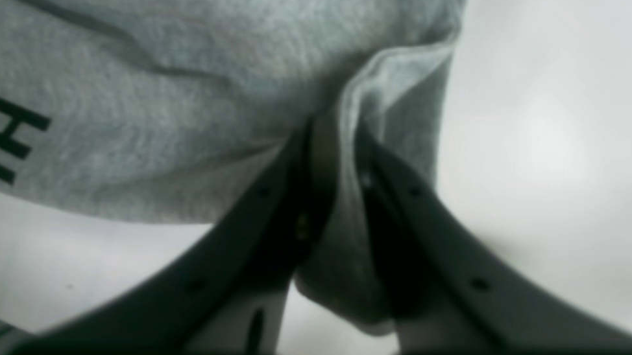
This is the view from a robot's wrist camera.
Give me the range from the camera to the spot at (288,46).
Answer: The spot at (288,46) has a depth from the camera of 0.120 metres.
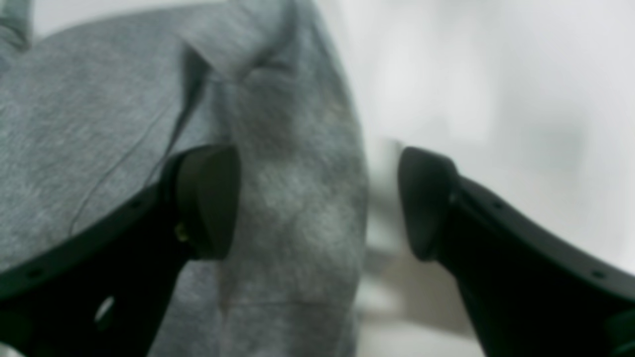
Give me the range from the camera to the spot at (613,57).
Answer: The spot at (613,57) has a depth from the camera of 0.090 metres.
